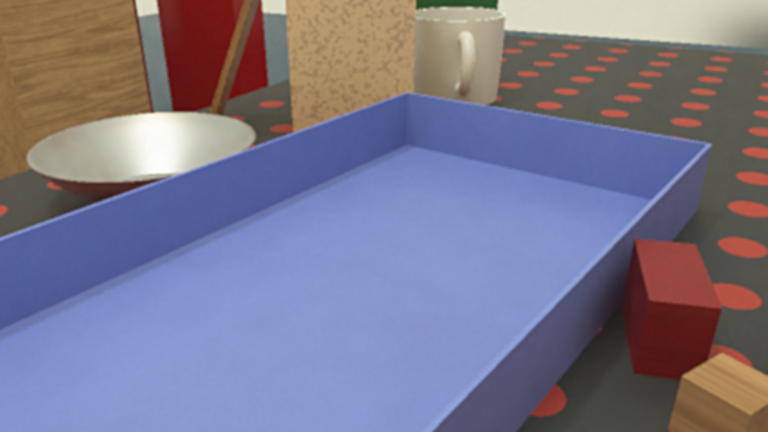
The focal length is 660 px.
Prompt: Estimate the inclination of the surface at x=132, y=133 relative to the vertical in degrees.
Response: 43°

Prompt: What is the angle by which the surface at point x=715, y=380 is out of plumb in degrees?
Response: 90°

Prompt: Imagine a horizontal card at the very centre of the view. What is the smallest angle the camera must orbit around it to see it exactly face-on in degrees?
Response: 66°

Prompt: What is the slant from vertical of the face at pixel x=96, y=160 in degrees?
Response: 49°

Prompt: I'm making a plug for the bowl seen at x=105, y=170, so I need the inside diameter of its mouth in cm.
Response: 12.1 cm

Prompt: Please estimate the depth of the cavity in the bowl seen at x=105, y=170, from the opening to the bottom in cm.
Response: 2.9 cm

